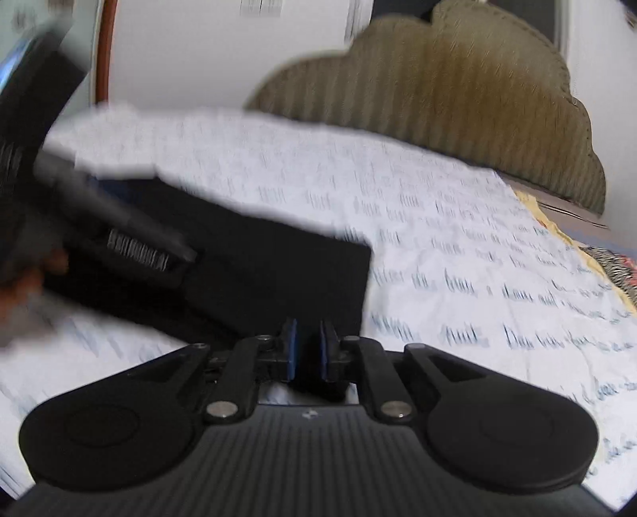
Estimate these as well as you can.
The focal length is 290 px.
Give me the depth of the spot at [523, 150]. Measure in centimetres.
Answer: 107.7 cm
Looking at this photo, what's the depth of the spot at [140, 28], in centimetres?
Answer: 89.8 cm
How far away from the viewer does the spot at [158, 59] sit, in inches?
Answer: 39.2 in
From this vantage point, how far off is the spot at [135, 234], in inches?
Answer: 5.0 in
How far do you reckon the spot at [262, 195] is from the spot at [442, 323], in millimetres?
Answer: 248 mm
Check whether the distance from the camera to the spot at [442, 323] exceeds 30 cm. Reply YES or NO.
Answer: NO
